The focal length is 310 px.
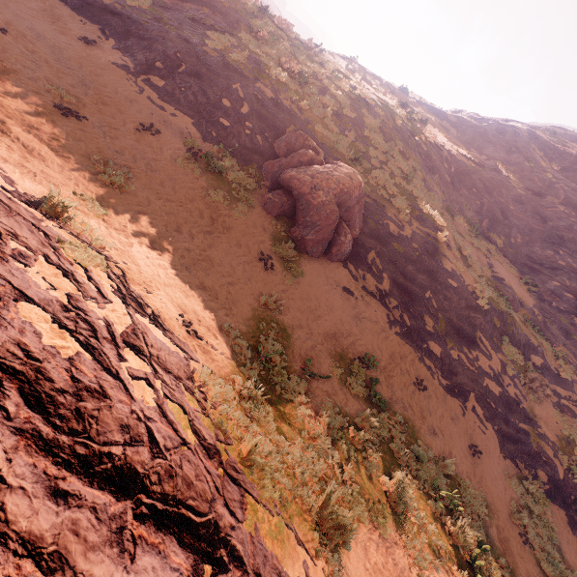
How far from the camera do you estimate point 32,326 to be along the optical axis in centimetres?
237

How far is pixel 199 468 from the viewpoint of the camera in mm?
2977

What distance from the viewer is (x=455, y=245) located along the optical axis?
16481 mm

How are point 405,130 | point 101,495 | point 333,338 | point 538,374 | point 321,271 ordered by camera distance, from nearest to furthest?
1. point 101,495
2. point 333,338
3. point 321,271
4. point 538,374
5. point 405,130

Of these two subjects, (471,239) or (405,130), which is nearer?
(471,239)

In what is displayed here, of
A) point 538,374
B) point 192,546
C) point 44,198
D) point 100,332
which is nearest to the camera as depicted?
point 192,546

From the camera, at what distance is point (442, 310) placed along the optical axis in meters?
13.5

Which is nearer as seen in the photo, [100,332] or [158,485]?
[158,485]

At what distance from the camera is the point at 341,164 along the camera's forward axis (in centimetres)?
1256

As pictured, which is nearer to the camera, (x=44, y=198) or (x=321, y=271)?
(x=44, y=198)

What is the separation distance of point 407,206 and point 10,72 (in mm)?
15542

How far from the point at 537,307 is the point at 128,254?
71.0ft

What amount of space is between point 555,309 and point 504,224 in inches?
294

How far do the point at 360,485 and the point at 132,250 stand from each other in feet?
21.3

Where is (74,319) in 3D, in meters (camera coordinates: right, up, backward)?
(-2.09, -0.30, -2.96)

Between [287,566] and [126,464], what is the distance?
229cm

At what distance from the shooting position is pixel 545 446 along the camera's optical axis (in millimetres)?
12312

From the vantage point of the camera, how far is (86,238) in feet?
17.0

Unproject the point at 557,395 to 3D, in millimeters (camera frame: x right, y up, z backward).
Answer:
(12429, -4972, -14667)

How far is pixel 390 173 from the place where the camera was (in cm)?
1752

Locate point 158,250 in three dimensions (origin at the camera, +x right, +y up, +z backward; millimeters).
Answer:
(-2934, 846, -6858)

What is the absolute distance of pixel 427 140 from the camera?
23.3 metres

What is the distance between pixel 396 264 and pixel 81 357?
12673 millimetres
